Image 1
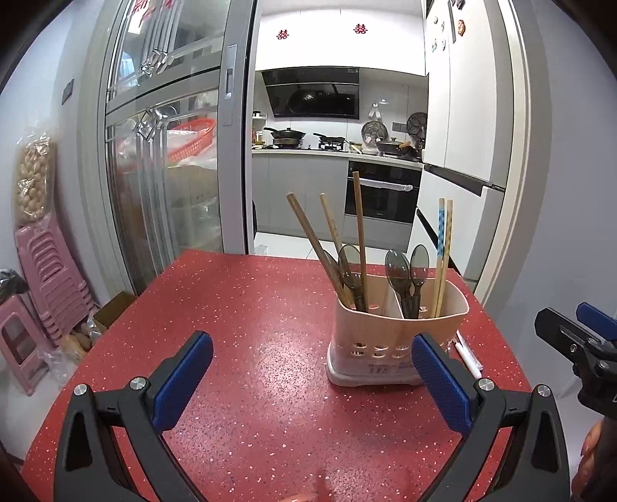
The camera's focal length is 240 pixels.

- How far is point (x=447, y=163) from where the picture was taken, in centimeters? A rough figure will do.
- Approximately 84 centimetres
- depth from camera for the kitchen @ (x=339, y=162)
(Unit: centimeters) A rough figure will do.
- Approximately 167 centimetres
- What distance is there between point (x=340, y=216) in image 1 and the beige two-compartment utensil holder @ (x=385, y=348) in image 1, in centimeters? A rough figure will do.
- Approximately 174 centimetres
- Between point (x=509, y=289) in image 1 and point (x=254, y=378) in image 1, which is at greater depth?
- Point (x=509, y=289) in image 1
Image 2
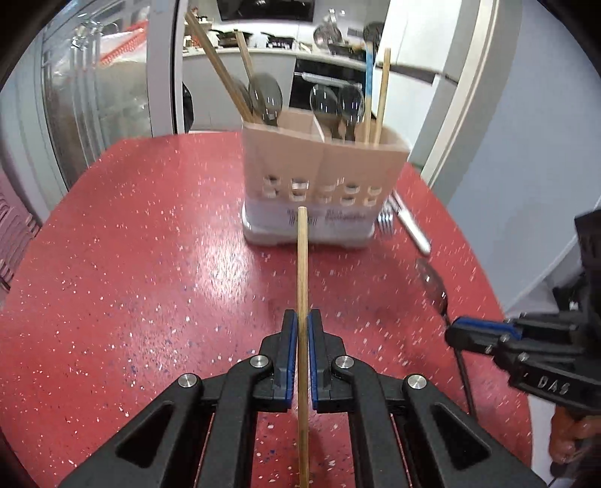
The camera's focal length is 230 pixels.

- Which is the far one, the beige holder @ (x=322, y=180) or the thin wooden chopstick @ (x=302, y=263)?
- The beige holder
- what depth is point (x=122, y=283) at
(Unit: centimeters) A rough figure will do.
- Approximately 19 centimetres
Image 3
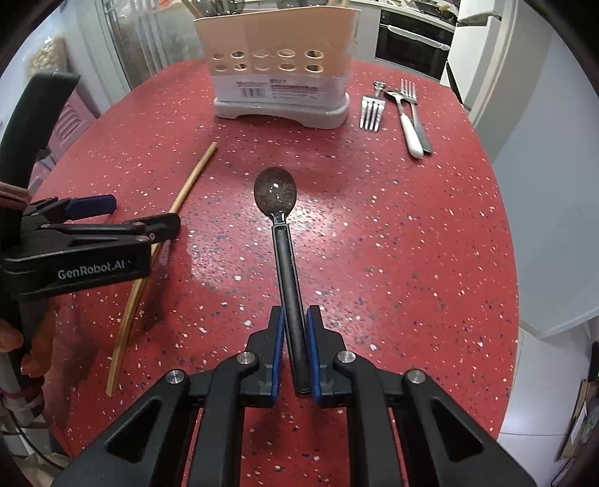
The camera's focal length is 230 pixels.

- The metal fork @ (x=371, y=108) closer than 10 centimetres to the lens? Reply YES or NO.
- NO
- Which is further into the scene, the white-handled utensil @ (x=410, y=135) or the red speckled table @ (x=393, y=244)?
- The white-handled utensil
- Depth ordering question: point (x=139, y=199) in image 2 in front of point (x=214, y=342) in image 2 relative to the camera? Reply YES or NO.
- NO
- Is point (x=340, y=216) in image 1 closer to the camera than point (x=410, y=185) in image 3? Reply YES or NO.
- NO
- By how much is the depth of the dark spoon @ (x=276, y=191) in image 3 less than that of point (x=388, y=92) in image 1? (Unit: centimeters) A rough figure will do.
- 156 centimetres
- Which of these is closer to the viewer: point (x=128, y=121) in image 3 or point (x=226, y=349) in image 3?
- Point (x=226, y=349) in image 3
